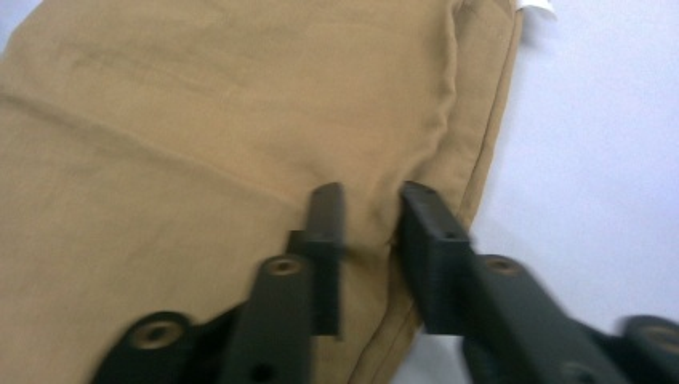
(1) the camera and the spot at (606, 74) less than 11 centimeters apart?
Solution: no
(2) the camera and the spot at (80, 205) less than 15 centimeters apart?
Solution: yes
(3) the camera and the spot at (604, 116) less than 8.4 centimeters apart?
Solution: no
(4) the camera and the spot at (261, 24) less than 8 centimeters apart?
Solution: no
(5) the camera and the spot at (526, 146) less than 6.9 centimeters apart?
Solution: no
